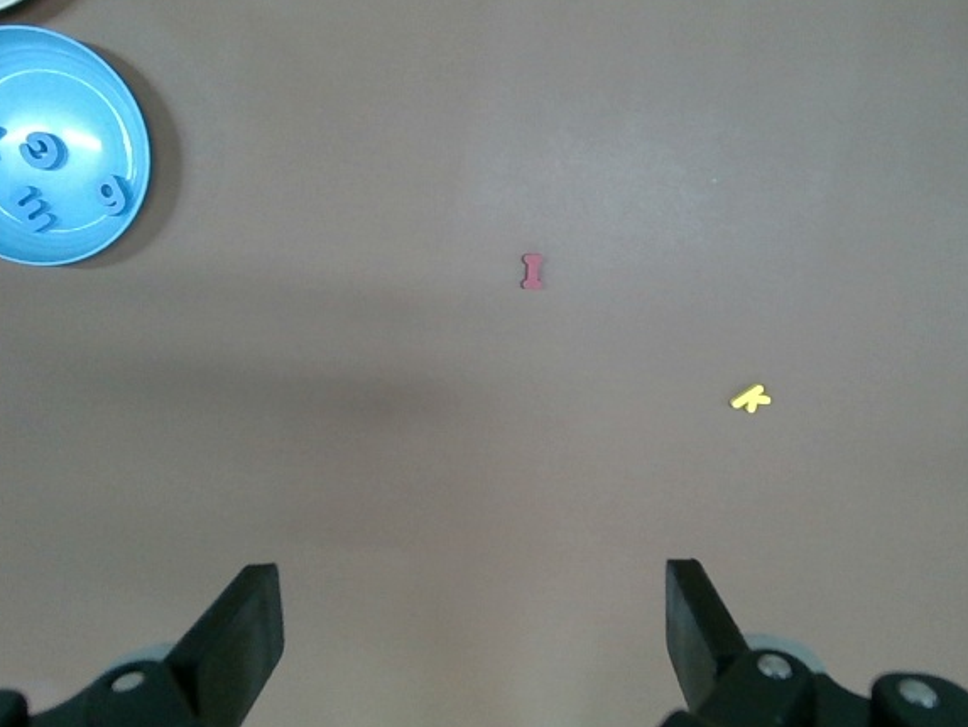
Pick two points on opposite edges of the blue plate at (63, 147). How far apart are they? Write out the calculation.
Real span ≈ 19.2 cm
Edges: (62, 36), (62, 262)
Span in pixels = 262 − 36 = 226 px
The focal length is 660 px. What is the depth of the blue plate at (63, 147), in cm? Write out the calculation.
Distance from the camera = focal length × real span / span in pixels = 660 × 19.2 / 226 = 56.1 cm
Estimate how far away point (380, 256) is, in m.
0.602
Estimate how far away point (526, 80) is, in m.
0.579
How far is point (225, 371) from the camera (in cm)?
61.8
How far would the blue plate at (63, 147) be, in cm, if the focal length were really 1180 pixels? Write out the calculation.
Distance from the camera = focal length × real span / span in pixels = 1180 × 19.2 / 226 = 100.2 cm
